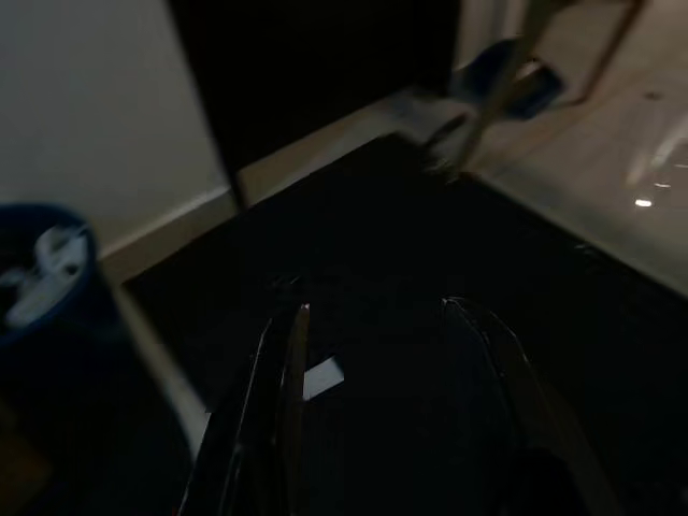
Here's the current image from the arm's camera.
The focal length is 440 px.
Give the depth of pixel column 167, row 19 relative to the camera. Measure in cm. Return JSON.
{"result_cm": 80.5}

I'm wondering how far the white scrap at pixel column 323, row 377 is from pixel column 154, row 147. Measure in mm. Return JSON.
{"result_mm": 581}

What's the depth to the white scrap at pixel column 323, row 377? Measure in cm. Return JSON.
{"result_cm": 83.7}

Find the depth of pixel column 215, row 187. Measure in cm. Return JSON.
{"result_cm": 107.5}

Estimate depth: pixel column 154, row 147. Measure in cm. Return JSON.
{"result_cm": 91.5}

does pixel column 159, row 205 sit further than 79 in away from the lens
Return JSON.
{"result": false}

